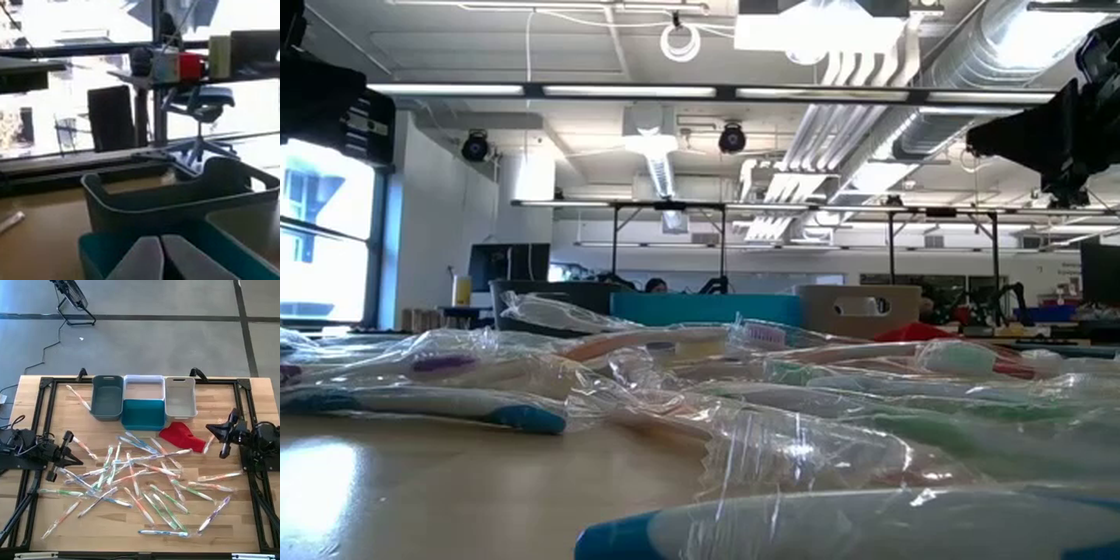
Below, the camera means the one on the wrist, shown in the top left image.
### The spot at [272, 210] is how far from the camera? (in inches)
20.6 in

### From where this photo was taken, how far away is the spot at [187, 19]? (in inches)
158.9 in

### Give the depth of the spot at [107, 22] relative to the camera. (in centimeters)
380.1 cm

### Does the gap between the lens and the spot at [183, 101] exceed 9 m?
no

